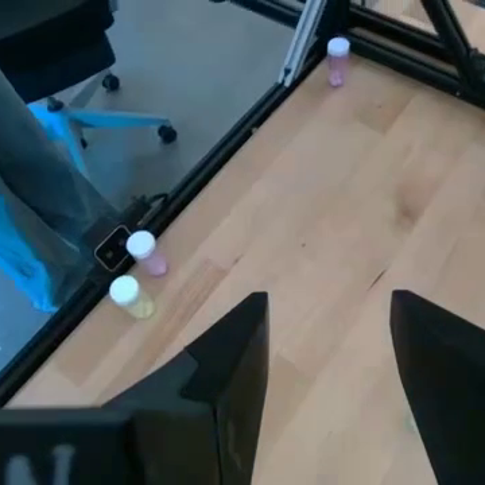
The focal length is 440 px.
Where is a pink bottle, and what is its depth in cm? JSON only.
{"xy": [338, 45], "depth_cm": 57.2}
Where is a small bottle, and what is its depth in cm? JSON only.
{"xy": [140, 241], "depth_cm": 43.1}
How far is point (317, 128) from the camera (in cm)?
57.2
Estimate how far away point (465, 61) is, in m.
0.54
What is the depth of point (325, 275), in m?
0.47
